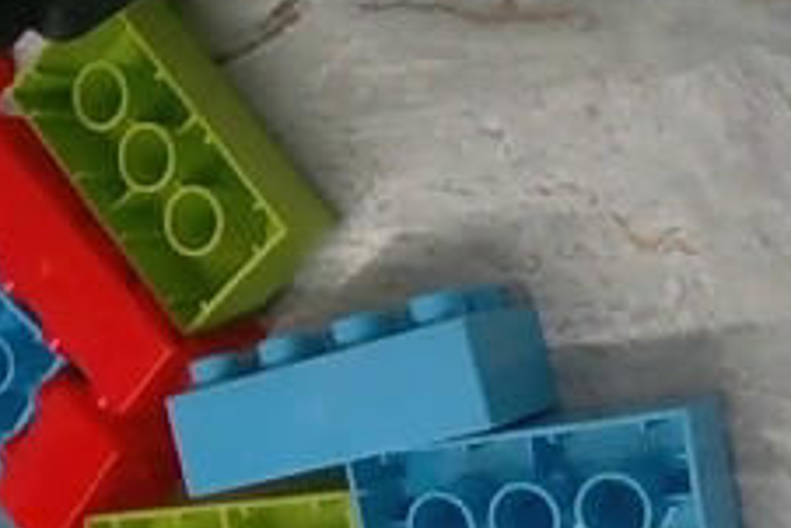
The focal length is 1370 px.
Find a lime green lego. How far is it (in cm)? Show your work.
Position in the image: (155, 141)
Opposite edges: (98, 220), (246, 108)
Size in pixels = √((246 − 98)² + (220 − 108)²) = 186 px
Physical size ≈ 3.5 cm
Distance from the camera = focal length × physical size ÷ size in pixels = 1370 × 3.5 ÷ 186 = 25.8 cm
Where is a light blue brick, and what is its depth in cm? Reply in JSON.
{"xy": [442, 368], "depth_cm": 22.6}
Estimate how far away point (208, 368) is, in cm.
25.3
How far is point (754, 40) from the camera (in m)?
0.225
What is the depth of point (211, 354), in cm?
25.9
